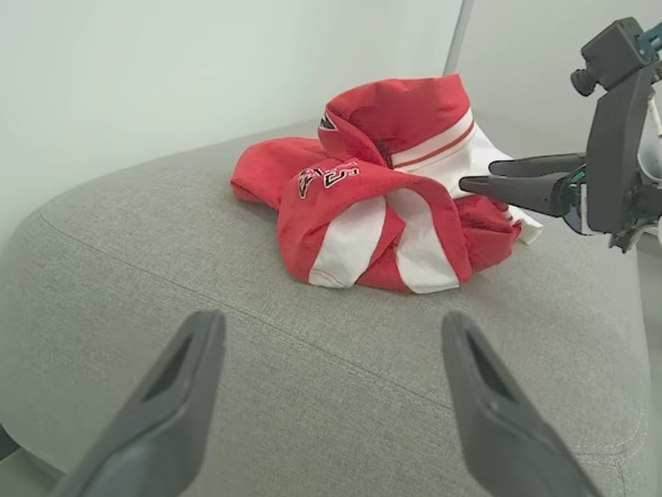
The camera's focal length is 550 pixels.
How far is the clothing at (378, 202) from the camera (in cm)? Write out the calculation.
Actual span ≈ 18.5 cm
Opposite edges: (282, 258), (488, 139)
Apparent span = √((488 − 282)² + (258 − 139)²) = 238 px
Distance from the camera = focal length × actual span / apparent span = 550 × 18.5 / 238 = 42.8 cm
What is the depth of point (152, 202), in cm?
47.3
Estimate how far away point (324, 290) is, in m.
0.408
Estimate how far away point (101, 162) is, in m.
0.590
